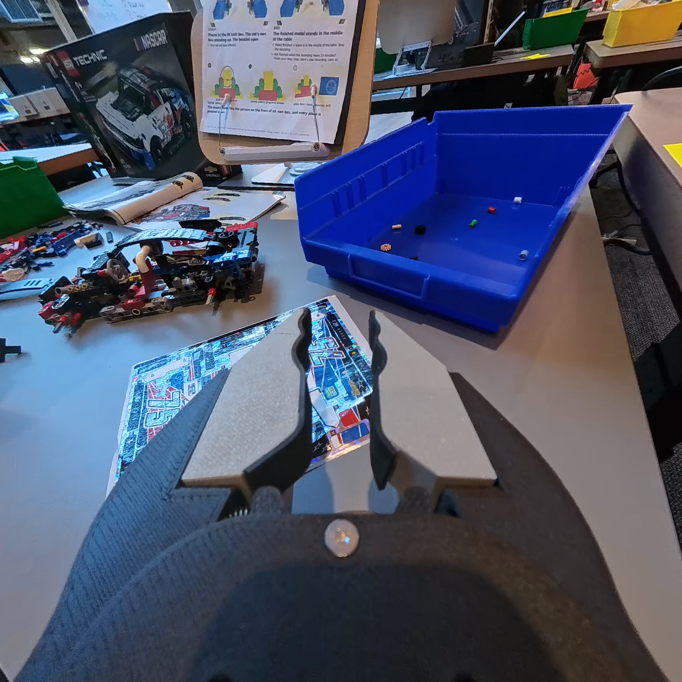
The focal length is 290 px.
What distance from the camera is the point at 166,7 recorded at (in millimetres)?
2660

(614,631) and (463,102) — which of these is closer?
(614,631)

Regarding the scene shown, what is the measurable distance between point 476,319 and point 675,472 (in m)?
1.008

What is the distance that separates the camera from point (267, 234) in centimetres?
43.0

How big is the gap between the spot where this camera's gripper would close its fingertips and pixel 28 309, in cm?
45.2

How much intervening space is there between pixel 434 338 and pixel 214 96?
606 millimetres

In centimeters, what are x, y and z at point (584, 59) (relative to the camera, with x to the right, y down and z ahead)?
(264.0, -305.2, 310.3)

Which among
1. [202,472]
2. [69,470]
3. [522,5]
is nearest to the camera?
[202,472]

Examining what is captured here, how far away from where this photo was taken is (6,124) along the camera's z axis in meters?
2.824

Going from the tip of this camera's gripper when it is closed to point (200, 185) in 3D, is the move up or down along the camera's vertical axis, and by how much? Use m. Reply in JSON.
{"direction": "up", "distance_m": 0.325}

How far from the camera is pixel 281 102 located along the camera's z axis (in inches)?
18.83

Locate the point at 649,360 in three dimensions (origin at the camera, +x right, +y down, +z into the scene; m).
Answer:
(0.339, 0.021, 0.315)

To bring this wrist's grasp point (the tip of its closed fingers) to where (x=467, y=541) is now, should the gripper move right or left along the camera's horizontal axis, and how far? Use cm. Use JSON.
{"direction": "right", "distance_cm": 2.2}

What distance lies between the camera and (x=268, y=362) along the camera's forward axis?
98 mm

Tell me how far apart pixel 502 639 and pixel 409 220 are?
0.421 m

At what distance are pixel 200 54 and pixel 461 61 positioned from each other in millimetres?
1419

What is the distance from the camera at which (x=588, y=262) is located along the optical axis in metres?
0.282

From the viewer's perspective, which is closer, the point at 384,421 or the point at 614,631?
the point at 614,631

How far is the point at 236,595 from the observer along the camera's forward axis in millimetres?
43

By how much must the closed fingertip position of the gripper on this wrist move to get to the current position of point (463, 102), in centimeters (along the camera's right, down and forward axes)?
(59.2, -114.2, 123.2)

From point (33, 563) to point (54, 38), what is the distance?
8194 millimetres

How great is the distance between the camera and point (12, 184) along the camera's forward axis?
1.820ft

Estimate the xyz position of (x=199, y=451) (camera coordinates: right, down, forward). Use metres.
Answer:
(-0.034, 0.026, 0.068)

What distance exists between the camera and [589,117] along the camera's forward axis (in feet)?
1.013

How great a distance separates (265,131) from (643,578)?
2.145 feet

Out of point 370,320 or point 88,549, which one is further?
point 370,320

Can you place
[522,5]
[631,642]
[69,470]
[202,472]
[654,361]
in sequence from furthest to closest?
[522,5] > [654,361] > [69,470] > [202,472] > [631,642]
